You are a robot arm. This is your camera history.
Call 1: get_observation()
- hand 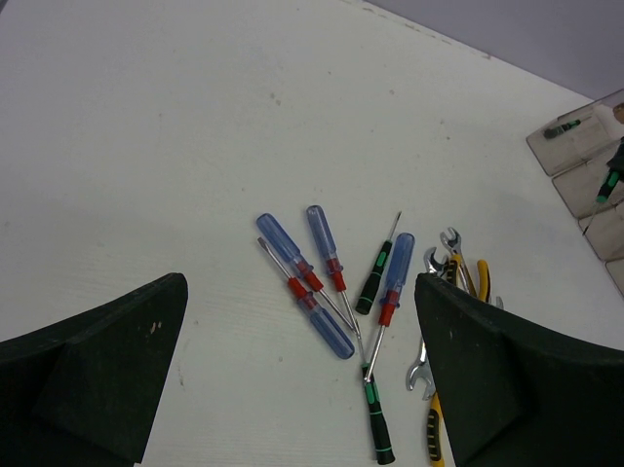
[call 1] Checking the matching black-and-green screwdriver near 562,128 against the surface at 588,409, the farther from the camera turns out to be the matching black-and-green screwdriver near 562,128.
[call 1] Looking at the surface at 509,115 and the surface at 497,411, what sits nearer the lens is the surface at 497,411.
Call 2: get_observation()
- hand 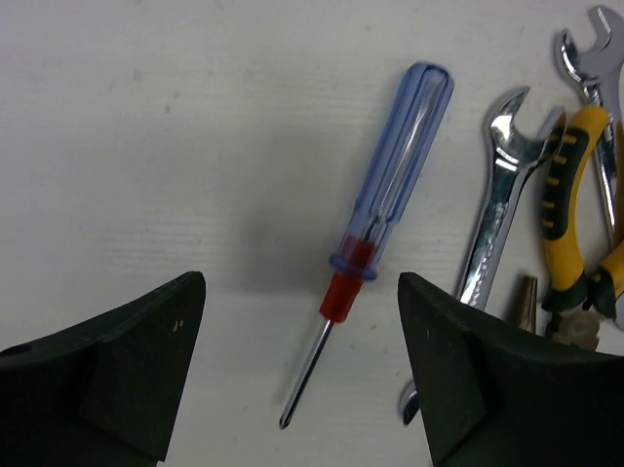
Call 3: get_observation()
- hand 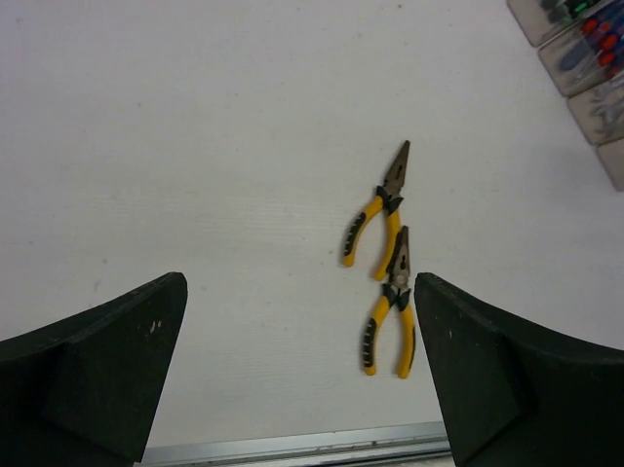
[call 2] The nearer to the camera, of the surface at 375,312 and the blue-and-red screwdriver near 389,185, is the blue-and-red screwdriver near 389,185.
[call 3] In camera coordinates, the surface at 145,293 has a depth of 0.116 meters.
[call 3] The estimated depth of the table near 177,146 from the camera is 0.371 meters.
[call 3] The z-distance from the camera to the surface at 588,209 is 0.510 meters.
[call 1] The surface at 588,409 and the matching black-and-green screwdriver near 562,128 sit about 0.650 meters from each other.
